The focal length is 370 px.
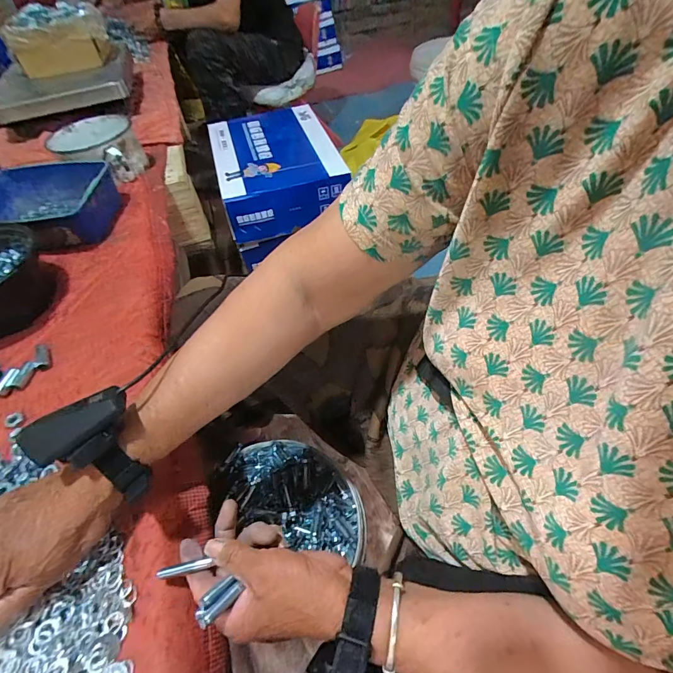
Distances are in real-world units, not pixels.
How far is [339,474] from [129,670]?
363 millimetres

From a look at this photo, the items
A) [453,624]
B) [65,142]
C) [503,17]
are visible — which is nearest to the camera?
[503,17]

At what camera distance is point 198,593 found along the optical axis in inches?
11.70

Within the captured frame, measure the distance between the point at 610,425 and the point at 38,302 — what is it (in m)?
0.622

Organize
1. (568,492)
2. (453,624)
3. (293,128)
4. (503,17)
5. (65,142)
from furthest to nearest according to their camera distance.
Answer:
1. (293,128)
2. (65,142)
3. (453,624)
4. (568,492)
5. (503,17)

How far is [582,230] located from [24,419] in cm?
54.1

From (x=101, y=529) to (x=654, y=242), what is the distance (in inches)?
16.37

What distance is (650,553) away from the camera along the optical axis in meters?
0.188

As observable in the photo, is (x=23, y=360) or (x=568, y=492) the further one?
(x=23, y=360)

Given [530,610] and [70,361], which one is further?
[70,361]

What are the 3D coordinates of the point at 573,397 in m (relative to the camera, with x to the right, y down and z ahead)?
(0.142, 0.036, 0.222)

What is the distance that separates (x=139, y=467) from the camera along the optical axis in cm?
31.0

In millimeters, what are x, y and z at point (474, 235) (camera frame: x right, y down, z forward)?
(90, -66, 243)

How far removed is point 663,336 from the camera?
0.172 meters

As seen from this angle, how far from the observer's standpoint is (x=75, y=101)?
825 mm

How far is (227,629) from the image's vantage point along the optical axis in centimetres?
27.3

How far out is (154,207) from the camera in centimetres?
62.3

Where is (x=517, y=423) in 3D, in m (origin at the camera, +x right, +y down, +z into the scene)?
(0.125, 0.060, 0.257)

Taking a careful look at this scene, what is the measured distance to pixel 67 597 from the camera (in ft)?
0.977

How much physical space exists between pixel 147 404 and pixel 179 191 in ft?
1.771

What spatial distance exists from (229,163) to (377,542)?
0.883 m

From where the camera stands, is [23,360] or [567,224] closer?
[567,224]

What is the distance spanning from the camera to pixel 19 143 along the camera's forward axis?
847 mm
